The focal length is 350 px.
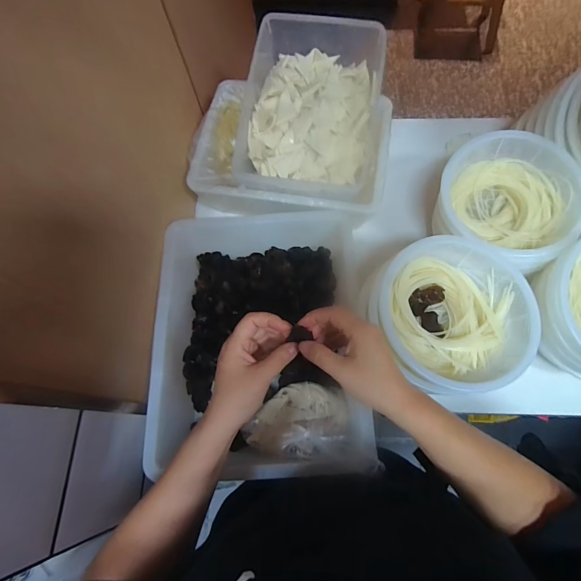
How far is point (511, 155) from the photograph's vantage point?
50.9cm

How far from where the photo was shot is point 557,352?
44.4 centimetres

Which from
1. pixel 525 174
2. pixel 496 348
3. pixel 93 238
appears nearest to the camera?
pixel 93 238

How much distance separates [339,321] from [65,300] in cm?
26.5

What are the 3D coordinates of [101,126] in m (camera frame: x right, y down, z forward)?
(-0.197, -0.170, 0.385)

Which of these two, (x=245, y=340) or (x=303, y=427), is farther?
(x=303, y=427)

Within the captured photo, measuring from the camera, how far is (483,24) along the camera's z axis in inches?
78.72

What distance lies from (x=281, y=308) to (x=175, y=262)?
0.560 feet

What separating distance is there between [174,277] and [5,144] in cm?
25.7

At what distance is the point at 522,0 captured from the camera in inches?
80.85

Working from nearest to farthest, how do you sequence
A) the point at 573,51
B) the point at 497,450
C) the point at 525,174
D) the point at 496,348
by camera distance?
1. the point at 497,450
2. the point at 496,348
3. the point at 525,174
4. the point at 573,51

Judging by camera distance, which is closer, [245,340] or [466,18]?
[245,340]

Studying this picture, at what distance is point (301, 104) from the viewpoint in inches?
23.00

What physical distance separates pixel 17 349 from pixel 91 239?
0.12 meters

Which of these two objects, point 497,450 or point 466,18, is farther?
point 466,18

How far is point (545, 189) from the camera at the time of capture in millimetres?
486

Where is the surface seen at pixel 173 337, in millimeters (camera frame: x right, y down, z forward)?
(-162, 67, 494)

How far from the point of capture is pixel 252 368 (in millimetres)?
339

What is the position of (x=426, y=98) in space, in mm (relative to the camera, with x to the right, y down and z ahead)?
(740, -1034, 1914)

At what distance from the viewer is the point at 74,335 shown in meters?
0.36

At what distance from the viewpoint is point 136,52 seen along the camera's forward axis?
452mm

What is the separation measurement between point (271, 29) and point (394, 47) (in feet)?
6.03

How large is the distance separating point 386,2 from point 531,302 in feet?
8.31
